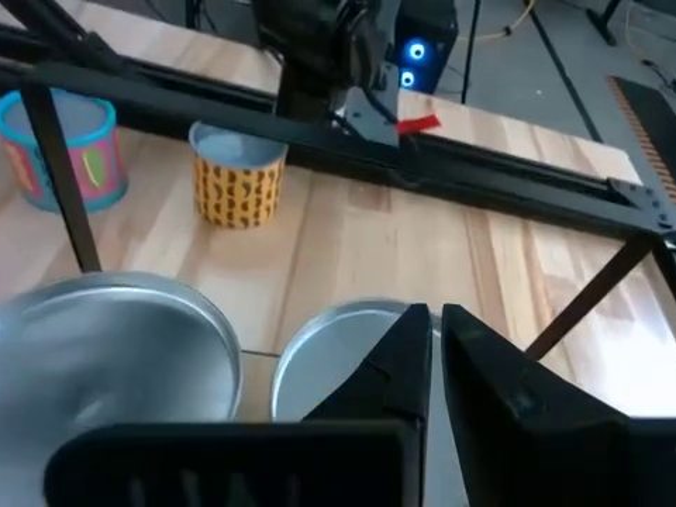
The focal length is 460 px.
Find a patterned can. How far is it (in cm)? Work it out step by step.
Pixel: (240, 161)
Edges: (194, 172), (279, 186)
Span in pixels = sqrt((279 - 194)**2 + (186 - 172)**2) = 86 px
Physical span ~ 5.6 cm
Distance = focal length * physical span / span in pixels = 460 * 5.6 / 86 = 30.0 cm
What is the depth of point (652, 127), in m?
2.800
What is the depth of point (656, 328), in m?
0.391
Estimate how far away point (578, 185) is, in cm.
47.2
